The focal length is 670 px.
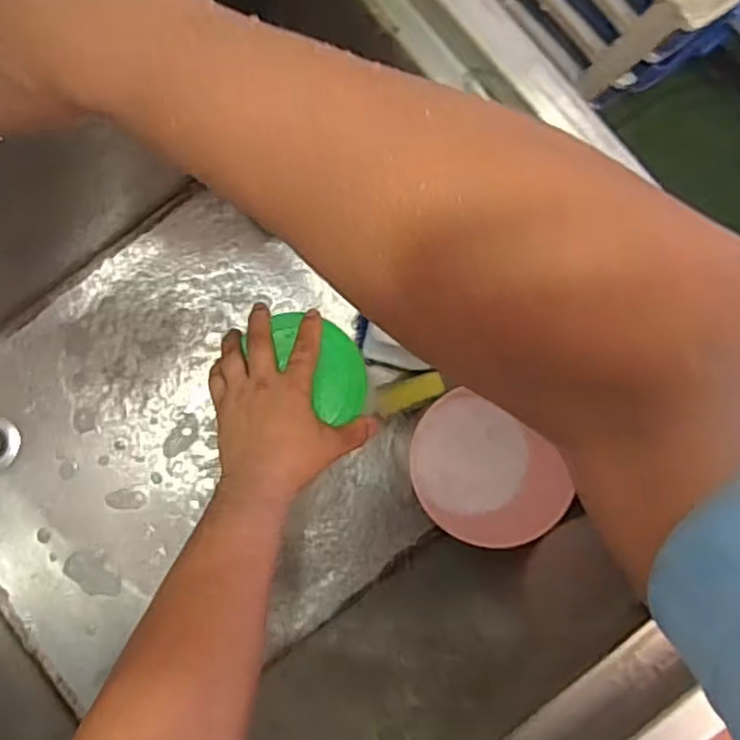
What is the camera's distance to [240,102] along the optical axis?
215 mm

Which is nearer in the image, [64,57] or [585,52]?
[64,57]

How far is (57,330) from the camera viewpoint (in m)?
0.78

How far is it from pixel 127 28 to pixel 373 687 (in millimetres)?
835

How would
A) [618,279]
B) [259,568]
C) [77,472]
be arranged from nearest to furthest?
[618,279] → [259,568] → [77,472]

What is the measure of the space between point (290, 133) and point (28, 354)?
69.8 centimetres

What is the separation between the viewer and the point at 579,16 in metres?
0.64

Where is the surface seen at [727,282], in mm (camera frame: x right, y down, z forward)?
(86, -22, 188)

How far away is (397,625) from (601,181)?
0.76 meters

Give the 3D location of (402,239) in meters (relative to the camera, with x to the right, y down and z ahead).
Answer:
(0.008, -0.040, 0.209)

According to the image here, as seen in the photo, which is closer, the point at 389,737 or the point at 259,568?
the point at 259,568

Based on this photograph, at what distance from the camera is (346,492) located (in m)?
0.83

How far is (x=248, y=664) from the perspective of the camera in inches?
15.38

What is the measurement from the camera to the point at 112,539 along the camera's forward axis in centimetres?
78.4

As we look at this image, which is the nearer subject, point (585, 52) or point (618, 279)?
point (618, 279)

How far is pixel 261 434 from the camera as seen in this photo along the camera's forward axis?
0.51m

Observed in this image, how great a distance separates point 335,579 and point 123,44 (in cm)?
71.4

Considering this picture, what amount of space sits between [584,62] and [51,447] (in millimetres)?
714

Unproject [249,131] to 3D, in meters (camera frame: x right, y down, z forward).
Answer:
(-0.041, -0.080, 0.218)

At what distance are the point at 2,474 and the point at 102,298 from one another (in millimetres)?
253

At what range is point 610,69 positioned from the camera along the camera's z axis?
653 millimetres

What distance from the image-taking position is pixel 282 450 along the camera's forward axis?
50.1cm

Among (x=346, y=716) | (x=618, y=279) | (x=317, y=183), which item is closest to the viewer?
(x=618, y=279)
